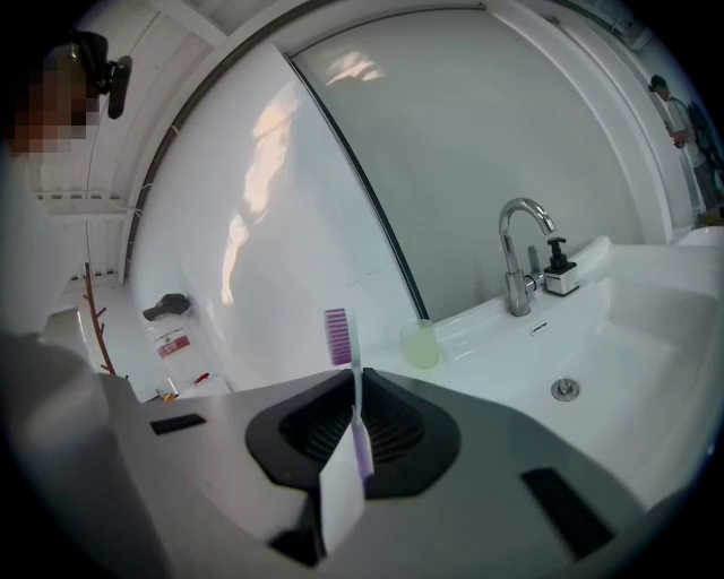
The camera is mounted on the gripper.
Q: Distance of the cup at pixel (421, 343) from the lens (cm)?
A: 36.0
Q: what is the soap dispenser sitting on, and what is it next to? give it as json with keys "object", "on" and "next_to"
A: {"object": "soap dispenser", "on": "sink edge", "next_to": "faucet"}
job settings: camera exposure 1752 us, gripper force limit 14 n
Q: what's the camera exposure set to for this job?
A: 1752 us
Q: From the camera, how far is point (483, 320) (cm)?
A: 38.7
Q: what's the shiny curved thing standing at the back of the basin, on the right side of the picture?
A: it's a chrome faucet.
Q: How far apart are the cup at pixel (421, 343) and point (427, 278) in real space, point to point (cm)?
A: 28.0
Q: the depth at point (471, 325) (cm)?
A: 39.4
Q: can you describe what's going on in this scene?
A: a gripper is holding a purple and white toothbrush beside a white sink with a chrome faucet, a soap dispenser and a pale green cup. there's a large mirror or glossy panel behind the sink, and a person is standing off at the right edge. a dark cap and a wooden coat rack can be seen on the left.
